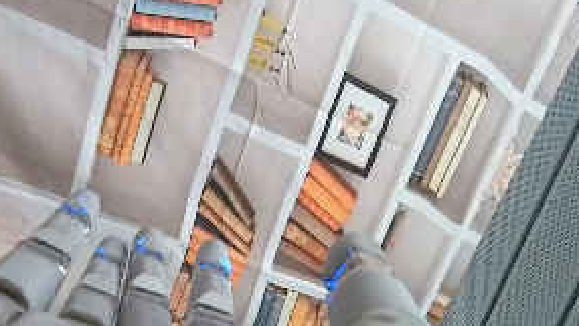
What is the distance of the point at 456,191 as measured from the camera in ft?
2.600

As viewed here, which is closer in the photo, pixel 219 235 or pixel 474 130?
pixel 219 235

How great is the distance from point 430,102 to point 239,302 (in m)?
0.377

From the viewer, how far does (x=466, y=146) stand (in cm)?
78.3

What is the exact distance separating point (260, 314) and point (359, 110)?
301mm

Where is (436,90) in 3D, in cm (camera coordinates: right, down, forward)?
(19.1, -8.8, 73.7)

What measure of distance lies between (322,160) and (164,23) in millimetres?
276

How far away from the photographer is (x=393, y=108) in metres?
0.710

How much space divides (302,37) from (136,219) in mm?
302

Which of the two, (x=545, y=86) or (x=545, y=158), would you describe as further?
(x=545, y=158)

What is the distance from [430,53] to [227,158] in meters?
0.312

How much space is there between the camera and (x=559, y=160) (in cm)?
168.1

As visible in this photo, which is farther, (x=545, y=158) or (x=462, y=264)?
(x=545, y=158)

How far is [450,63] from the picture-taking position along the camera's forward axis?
0.738m

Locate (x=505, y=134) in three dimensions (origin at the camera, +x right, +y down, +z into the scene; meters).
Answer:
(0.306, -0.030, 0.811)

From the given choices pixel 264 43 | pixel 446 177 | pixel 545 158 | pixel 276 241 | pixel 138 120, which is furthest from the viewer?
pixel 545 158

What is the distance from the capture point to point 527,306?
1.545 m

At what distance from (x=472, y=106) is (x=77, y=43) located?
22.32 inches

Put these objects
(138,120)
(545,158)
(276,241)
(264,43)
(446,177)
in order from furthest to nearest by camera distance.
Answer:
(545,158)
(446,177)
(276,241)
(264,43)
(138,120)

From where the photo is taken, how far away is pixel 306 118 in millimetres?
648

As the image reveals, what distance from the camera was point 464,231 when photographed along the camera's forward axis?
816mm

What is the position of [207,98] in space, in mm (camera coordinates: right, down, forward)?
(-106, -75, 578)

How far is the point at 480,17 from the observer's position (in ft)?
2.451
